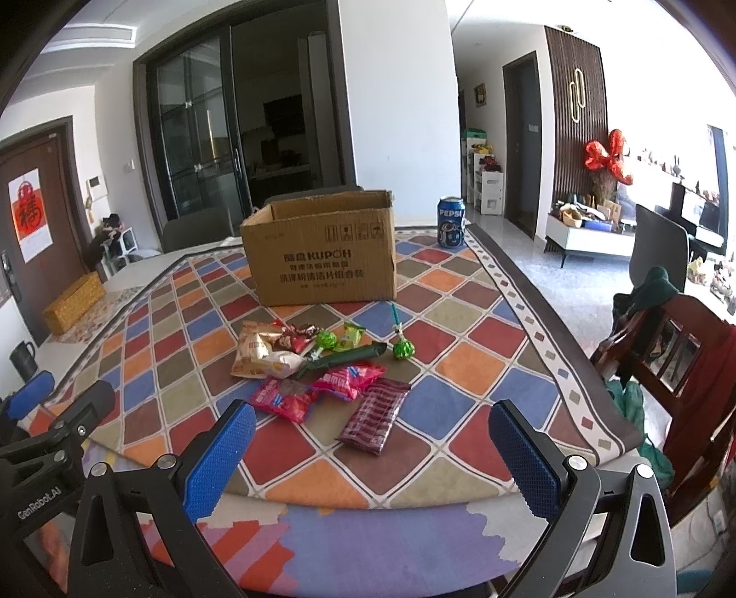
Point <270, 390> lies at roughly 29 cm from the camera.
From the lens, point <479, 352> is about 33 cm away.
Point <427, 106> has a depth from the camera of 119 cm.
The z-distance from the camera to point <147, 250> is 166 cm.
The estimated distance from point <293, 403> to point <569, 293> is 212 cm.
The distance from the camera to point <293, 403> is 27 cm.
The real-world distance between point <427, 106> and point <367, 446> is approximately 160 cm.
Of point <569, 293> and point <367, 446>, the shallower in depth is point <367, 446>.
